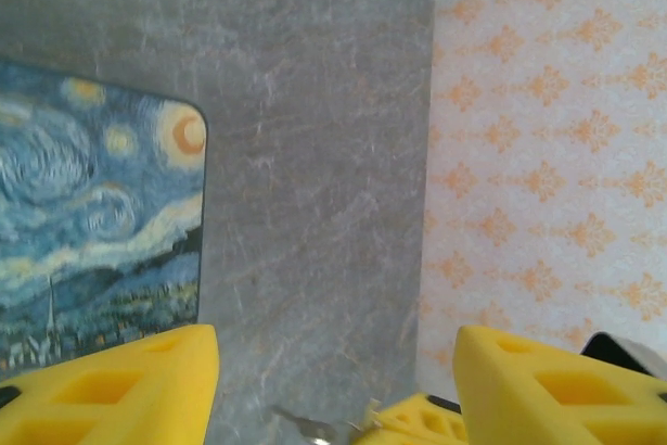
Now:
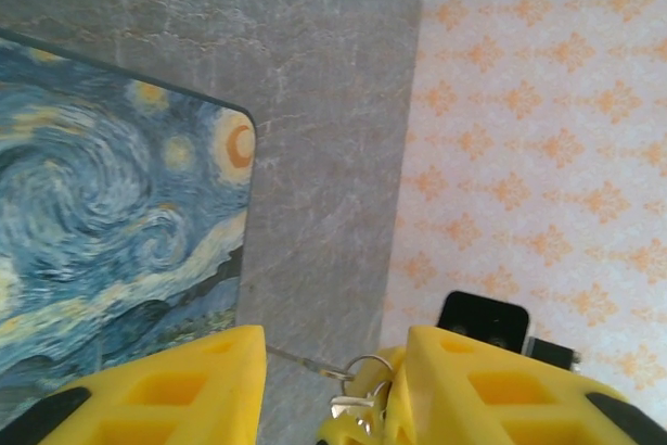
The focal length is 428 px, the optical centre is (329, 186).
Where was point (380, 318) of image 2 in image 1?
[415, 319]
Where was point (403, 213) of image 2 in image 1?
[435, 212]
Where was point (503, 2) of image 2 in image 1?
out of view
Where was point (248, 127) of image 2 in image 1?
[196, 118]
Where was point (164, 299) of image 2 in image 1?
[115, 266]
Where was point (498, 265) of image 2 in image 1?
[536, 259]
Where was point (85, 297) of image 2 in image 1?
[32, 258]
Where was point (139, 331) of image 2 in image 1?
[91, 292]
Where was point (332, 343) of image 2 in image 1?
[356, 341]
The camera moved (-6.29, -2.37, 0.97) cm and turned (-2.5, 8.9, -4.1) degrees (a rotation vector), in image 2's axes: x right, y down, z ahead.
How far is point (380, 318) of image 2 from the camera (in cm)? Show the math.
In image 1: (415, 319)
Lens distortion: small
Corrected for the turn = (415, 319) rotated by (2.5, -8.9, 4.1) degrees = (338, 300)
Parallax in x = 338 - 380 = -42 px
Pixels from centre = 338 - 329 = 9 px
Depth = (focal length * move right - pixels from centre * move ahead) / parallax = (428 * (-6.29) - 9 * 0.97) / (-42) = (-2692.12 - 8.73) / (-42) = -2700.85 / (-42) = 64.3 cm
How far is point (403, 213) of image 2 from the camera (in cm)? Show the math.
In image 1: (435, 212)
Lens distortion: small
Corrected for the turn = (435, 212) rotated by (2.5, -8.9, 4.1) degrees = (365, 198)
Parallax in x = 365 - 403 = -38 px
Pixels from centre = 365 - 329 = 36 px
Depth = (focal length * move right - pixels from centre * move ahead) / parallax = (428 * (-6.29) - 36 * 0.97) / (-38) = (-2692.12 - 34.92) / (-38) = -2727.04 / (-38) = 71.8 cm
